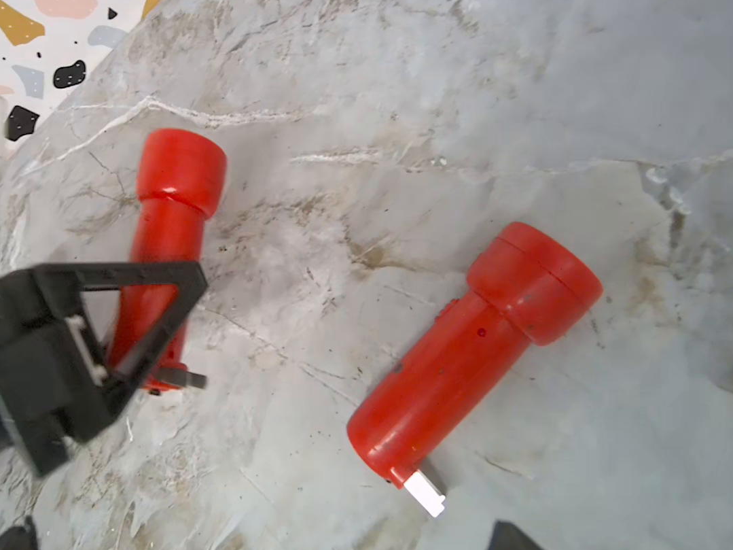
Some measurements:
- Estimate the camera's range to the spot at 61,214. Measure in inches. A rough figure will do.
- 17 inches
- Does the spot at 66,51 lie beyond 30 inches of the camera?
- No
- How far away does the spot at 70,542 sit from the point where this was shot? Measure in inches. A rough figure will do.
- 12 inches
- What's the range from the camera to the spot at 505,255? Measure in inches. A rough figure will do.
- 8 inches
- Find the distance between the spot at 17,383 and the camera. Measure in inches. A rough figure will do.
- 5 inches
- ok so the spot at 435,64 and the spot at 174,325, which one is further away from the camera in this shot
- The spot at 435,64
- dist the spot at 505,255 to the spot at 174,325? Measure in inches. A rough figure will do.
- 6 inches
